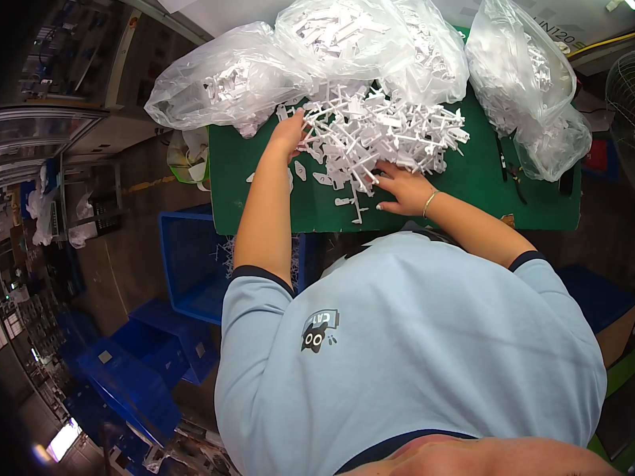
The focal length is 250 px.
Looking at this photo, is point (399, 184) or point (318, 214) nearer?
point (399, 184)

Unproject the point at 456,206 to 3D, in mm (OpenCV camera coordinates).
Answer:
(249, -56, 385)

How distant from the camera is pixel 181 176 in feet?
2.543

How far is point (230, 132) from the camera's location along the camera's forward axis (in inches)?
23.80

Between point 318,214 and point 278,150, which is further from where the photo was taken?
point 318,214

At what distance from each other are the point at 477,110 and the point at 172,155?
0.998 meters

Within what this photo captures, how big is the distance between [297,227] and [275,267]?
0.283 meters

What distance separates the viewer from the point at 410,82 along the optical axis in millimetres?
336

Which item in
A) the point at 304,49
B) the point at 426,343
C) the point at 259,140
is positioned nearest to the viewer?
the point at 426,343

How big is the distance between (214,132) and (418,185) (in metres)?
0.565

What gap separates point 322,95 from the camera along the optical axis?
1.572 ft

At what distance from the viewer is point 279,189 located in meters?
0.404

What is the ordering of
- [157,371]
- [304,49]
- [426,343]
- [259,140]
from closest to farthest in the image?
[426,343], [304,49], [259,140], [157,371]

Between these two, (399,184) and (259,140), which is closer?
(399,184)

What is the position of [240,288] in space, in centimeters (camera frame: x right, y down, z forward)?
(-10.9, 7.0, 32.4)

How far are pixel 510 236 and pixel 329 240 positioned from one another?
1070mm

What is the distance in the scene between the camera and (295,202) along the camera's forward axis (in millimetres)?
626

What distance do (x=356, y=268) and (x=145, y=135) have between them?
6.103 ft

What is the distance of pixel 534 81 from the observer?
23.9 cm

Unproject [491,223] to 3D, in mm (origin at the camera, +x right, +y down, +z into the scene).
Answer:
(290, -24, 333)

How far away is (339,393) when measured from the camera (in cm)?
18.5

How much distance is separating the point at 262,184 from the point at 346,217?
0.859ft

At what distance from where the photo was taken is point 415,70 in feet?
1.076
